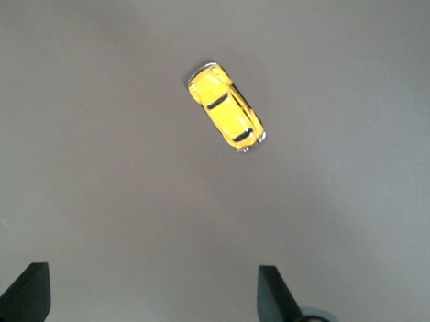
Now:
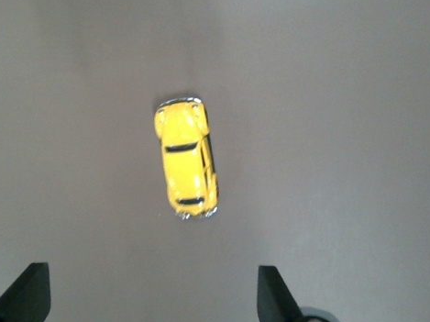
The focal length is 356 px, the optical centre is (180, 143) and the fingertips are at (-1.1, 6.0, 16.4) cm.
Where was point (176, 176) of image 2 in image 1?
[225, 123]
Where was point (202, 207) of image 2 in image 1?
[254, 137]
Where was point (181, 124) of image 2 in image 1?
[209, 86]
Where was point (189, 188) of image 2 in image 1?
[238, 127]
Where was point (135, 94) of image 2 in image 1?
[167, 83]
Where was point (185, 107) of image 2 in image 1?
[206, 73]
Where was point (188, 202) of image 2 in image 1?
[242, 137]
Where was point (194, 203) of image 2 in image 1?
[247, 135]
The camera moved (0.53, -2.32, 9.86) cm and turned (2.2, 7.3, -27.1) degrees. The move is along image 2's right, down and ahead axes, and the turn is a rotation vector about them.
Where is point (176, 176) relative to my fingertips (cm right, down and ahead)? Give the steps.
Match in image 1: (225, 123)
Lens distortion: small
With the camera's turn undone = (225, 123) rotated by (-2.2, -7.3, 27.1) degrees = (182, 148)
Parallax in y = 148 - 176 = -28 px
Pixels from centre = 148 - 143 = 5 px
Depth = (focal length * move down - pixels from centre * move ahead) / parallax = (356 * (-2.32) - 5 * 9.86) / (-28) = (-825.92 - 49.3) / (-28) = -875.22 / (-28) = 31.3 cm
Right of the camera = (x - centre x) * depth / focal length = (176 - 180) * 31.3 / 356 = -0.4 cm
Down from the camera = (y - centre y) * depth / focal length = (176 - 143) * 31.3 / 356 = 2.9 cm
From the fingertips = (right, down, depth) - fingertips = (-0.4, 2.9, 31.3) - (-1.1, 6.0, 16.4) = (0.7, -3.1, 14.9) cm
Is that point where the fingertips would close? no
